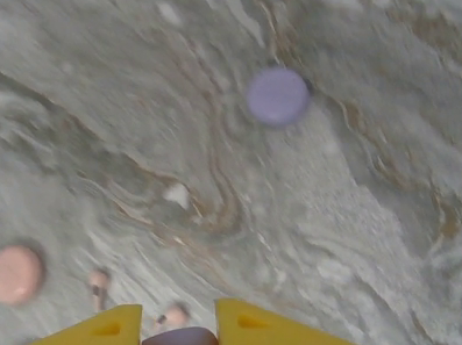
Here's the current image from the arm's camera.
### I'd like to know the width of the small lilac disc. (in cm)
Around 4.7 cm

